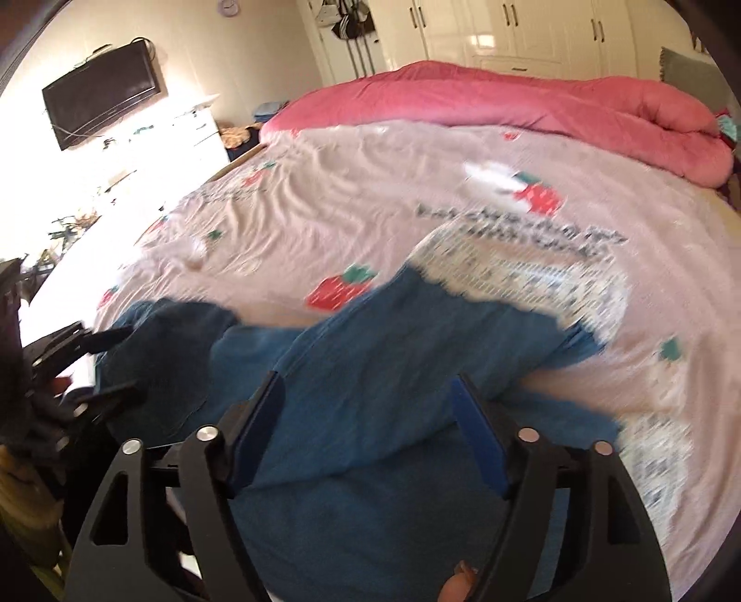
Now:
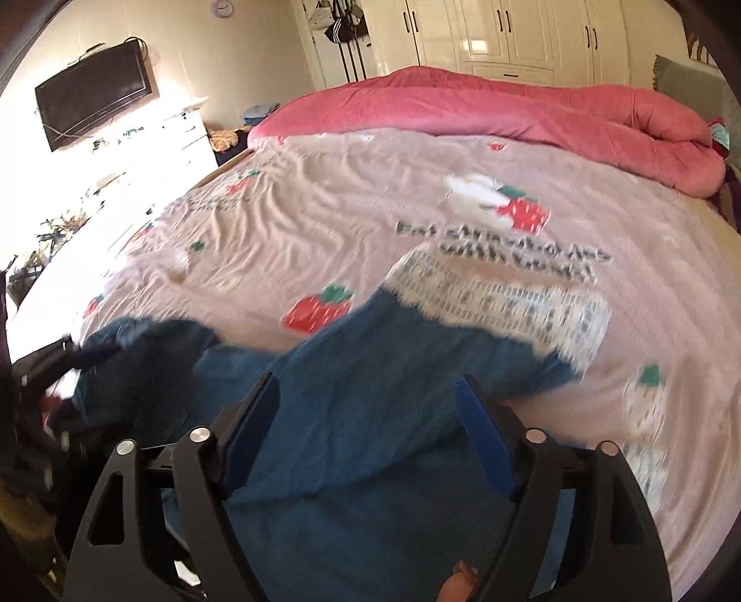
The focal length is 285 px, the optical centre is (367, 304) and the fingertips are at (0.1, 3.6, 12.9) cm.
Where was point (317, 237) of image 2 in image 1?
[338, 222]
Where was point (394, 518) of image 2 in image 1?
[424, 496]
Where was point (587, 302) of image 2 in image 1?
[608, 276]
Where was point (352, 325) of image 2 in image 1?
[376, 302]
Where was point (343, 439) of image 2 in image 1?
[373, 412]
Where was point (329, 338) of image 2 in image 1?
[354, 316]
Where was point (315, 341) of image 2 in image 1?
[339, 319]
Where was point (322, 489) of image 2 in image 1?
[350, 466]
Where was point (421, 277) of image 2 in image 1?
[445, 255]
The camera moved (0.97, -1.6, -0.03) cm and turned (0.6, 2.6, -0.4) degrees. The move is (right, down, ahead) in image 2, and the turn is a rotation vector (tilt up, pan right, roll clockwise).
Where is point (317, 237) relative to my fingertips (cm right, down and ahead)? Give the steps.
In image 1: (338, 222)
Lens distortion: too large to triangulate
Estimated depth ≈ 35.3 cm
Right of the camera ≈ -6.4 cm
Down from the camera ≈ -8.6 cm
From the fingertips = (right, down, depth) - fingertips = (-6.4, -8.6, 35.3) - (0.1, 3.6, 12.9) = (-6.5, -12.2, 22.4) cm
Would the fingertips close on that exact spot? no
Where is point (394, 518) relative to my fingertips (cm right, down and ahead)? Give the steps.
In image 1: (424, 496)
Lens distortion: too large to triangulate
Estimated depth ≈ 12.5 cm
Right of the camera ≈ 1.5 cm
Down from the camera ≈ 11.9 cm
From the fingertips = (right, down, depth) - fingertips = (1.5, 11.9, 12.5) - (0.1, 3.6, 12.9) = (1.4, 8.3, -0.4) cm
Would the fingertips close on that exact spot? no
